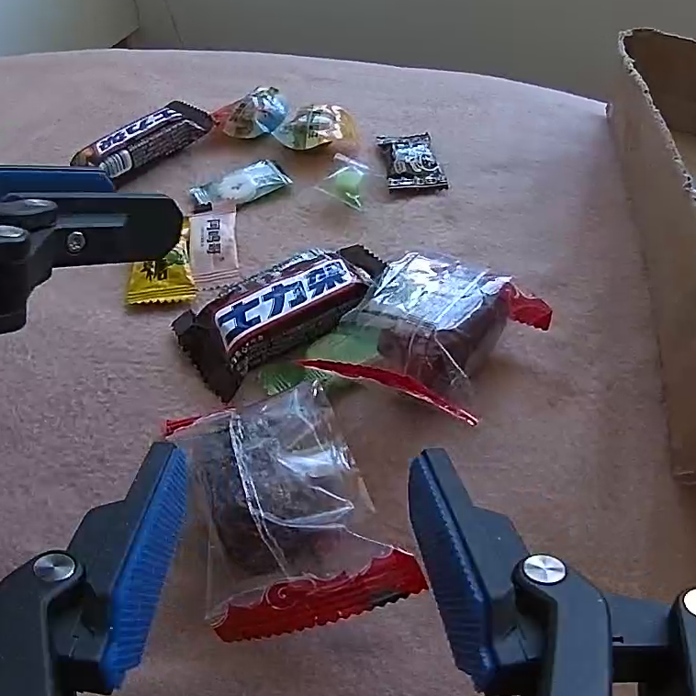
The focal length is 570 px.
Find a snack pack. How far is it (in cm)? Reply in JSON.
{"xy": [312, 525], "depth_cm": 12.5}
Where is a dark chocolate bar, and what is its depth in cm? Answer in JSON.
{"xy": [291, 302], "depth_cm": 19.3}
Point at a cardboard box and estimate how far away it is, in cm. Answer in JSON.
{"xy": [694, 111], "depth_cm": 27.2}
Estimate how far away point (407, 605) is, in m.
0.135
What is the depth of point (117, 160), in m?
0.265
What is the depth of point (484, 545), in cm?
8.4
